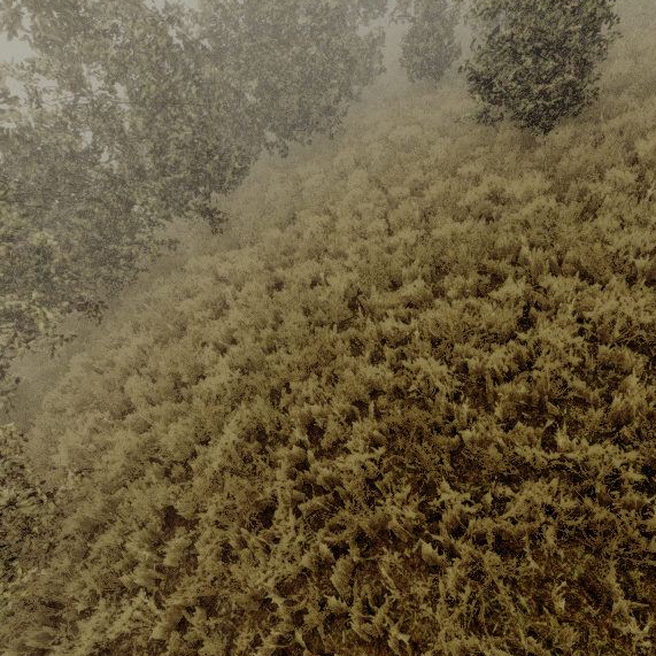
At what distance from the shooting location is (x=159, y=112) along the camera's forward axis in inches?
330

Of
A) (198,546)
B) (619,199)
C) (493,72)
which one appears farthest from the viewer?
(493,72)

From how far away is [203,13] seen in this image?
35.9 feet

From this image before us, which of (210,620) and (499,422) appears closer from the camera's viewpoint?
(210,620)

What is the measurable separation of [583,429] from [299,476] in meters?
2.98

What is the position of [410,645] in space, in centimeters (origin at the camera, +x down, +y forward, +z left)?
(266, 305, -69)

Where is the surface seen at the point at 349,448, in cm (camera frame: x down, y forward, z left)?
(143, 432, -25)

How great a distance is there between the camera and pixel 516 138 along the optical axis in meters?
8.67

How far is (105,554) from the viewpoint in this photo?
14.5 feet

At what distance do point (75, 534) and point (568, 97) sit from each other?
11391mm

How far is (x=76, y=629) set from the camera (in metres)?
3.97

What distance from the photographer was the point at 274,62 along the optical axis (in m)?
11.8

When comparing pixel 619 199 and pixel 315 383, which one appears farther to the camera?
pixel 619 199

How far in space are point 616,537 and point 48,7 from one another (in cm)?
1099

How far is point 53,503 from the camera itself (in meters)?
4.23

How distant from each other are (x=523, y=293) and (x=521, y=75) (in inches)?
212

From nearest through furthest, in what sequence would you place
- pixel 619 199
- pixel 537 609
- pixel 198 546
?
1. pixel 537 609
2. pixel 198 546
3. pixel 619 199

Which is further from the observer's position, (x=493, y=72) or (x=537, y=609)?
(x=493, y=72)

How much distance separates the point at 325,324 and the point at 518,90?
251 inches

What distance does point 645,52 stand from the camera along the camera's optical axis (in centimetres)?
993

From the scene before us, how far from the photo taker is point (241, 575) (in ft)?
11.8

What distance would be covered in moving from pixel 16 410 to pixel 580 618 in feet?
30.2

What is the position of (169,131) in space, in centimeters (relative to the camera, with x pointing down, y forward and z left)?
(-470, 878, 381)
